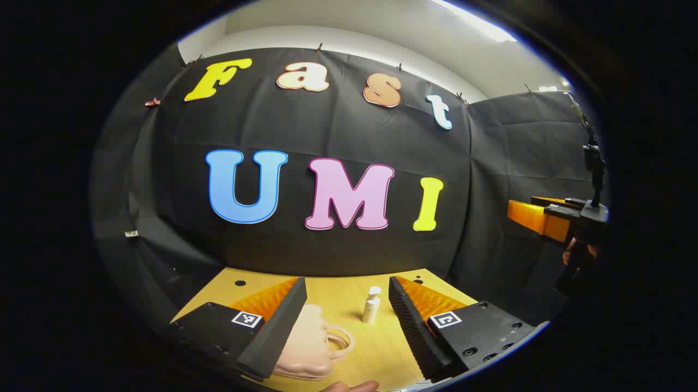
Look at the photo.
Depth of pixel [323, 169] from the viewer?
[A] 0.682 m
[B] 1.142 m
[A] 0.682 m
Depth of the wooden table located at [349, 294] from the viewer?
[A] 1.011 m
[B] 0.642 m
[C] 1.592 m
[B] 0.642 m
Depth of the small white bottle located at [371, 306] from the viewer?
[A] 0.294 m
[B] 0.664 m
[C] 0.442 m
[C] 0.442 m
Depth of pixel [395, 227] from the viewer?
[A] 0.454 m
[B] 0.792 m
[B] 0.792 m
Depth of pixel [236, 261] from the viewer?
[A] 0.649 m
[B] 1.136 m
[A] 0.649 m
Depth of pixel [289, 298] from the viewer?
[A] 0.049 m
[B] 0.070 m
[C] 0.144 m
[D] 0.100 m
[D] 0.100 m
